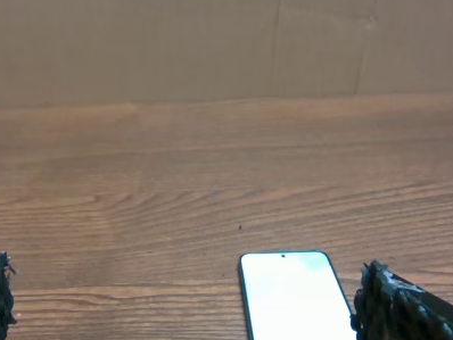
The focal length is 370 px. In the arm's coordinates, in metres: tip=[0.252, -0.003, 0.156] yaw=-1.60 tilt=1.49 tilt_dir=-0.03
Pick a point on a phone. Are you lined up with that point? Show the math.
Phone: pixel (297, 308)
Spot straight below the gripper: below the image
Offset right in the image ≈ 0.079 m
Offset up in the image ≈ 0.109 m
Image right, in the arm's axes = (cos(yaw), sin(yaw)) = (cos(-1.60), sin(-1.60)) = (-0.029, -1.000)
Image up, in the arm's axes = (-sin(yaw), cos(yaw)) = (1.000, -0.029)
Move = offset right · image right + offset up · image up = 0.079 · (-0.029, -1.000) + 0.109 · (1.000, -0.029) = (0.107, -0.082) m
Goal = tip + move = (0.252, -0.003) + (0.107, -0.082) = (0.359, -0.085) m
Distance to move = √(0.107² + (-0.082)²) = 0.135 m
Lined up (within 0.02 m)? 0.135 ≥ 0.02, so no
